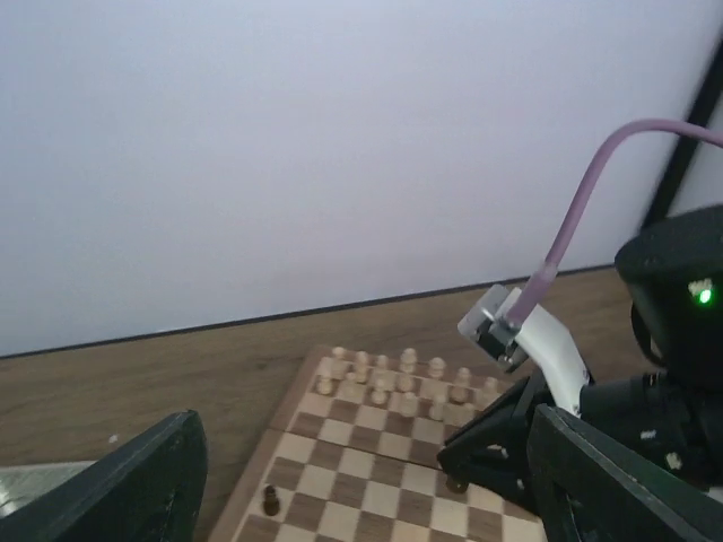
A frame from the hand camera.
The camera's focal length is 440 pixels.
Operator: Does the surface at column 278, row 338 or the surface at column 292, row 481 sit farther from the camera?
(1) the surface at column 292, row 481
(2) the surface at column 278, row 338
Robot: (2) the surface at column 278, row 338
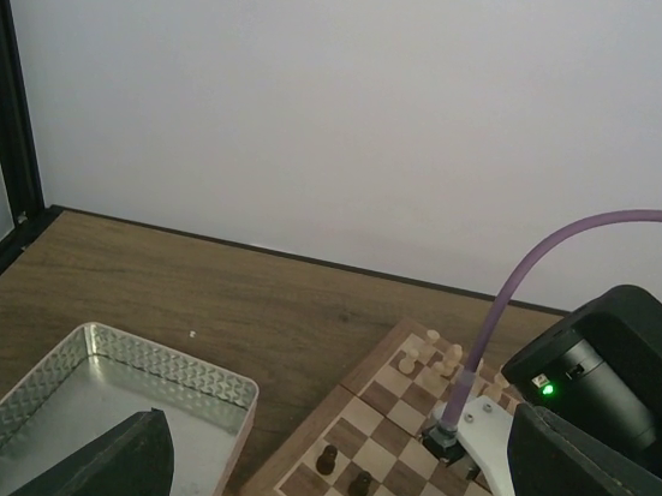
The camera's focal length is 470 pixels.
Operator: Does the surface at column 339, row 45 or the surface at column 165, row 251 sit farther from the camera?
(1) the surface at column 165, row 251
(2) the surface at column 339, row 45
Robot: (1) the surface at column 165, row 251
